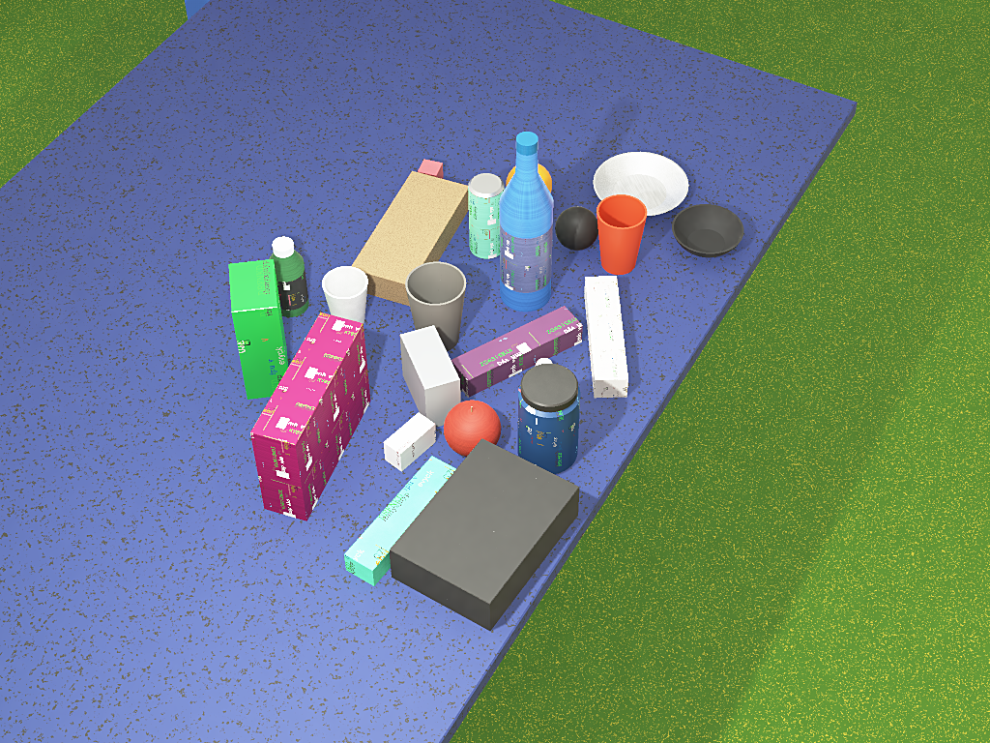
I'd like to know the distance between the box located at (484, 533) and the ball located at (576, 228). A rough figure will do. Don't use digits.

fifty-eight centimetres

I'd like to know the distance between the plate located at (643, 180) and the cup located at (620, 232). A rough figure will do. Don't use digits.

twenty-four centimetres

I'd like to know the distance between the spot at pixel (552, 498) and the spot at pixel (196, 217). A rough figure will do. Don't use digits.

eighty-one centimetres

I'd like to know the distance between the spot at pixel (177, 423) and the spot at pixel (370, 575). A rough figure will do. Don't use digits.

thirty-nine centimetres

I'd like to know the distance between the spot at pixel (563, 484) and the spot at pixel (571, 343). A rough figure will do. Don't use digits.

thirty centimetres

How far is the cup located at (620, 232) from me, looking through this camera? A rough figure will do. Don't use digits.

two hundred forty-three centimetres

